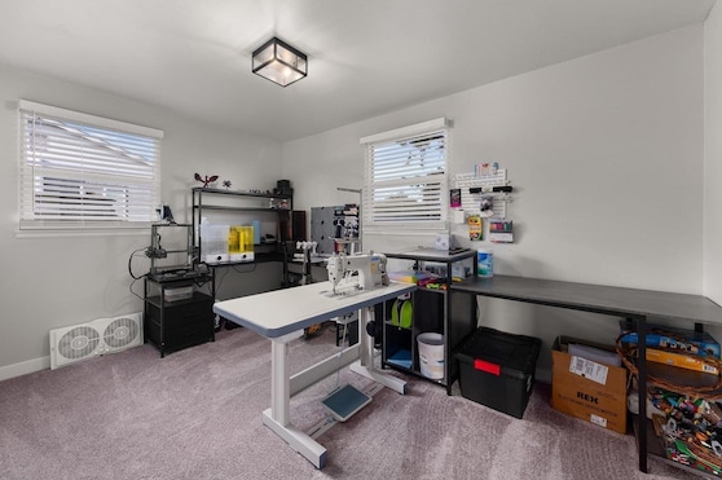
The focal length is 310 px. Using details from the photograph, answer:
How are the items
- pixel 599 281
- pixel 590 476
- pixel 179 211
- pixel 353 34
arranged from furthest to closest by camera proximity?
pixel 179 211, pixel 599 281, pixel 353 34, pixel 590 476

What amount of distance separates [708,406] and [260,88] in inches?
146

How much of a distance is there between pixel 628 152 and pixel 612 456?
193 centimetres

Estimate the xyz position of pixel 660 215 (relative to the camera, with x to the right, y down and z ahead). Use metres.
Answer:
(2.03, -0.18, 2.17)

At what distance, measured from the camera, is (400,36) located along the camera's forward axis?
2.04 m

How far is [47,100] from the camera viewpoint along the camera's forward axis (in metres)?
2.51

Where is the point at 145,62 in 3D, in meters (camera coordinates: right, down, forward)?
(-1.70, -1.40, 2.28)

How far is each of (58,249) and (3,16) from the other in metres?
1.80

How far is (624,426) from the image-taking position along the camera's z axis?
195cm

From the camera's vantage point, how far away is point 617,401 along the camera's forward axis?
197 centimetres

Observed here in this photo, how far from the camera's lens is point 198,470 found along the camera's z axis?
5.33 ft

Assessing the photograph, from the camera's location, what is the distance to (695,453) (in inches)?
65.1

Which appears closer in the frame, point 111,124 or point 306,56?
point 306,56

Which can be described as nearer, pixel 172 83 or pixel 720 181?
pixel 720 181

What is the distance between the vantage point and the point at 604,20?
1926 mm

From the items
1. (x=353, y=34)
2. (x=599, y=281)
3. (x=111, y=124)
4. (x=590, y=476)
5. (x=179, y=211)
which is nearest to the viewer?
(x=590, y=476)

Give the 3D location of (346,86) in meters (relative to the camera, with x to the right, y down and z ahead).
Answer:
(-0.15, -1.43, 2.76)

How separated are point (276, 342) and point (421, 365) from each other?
1.26 meters

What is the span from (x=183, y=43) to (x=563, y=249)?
3.22 meters

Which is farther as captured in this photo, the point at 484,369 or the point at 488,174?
the point at 488,174

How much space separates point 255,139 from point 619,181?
3931 millimetres

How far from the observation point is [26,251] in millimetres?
2499

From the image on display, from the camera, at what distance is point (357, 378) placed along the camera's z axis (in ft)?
8.39
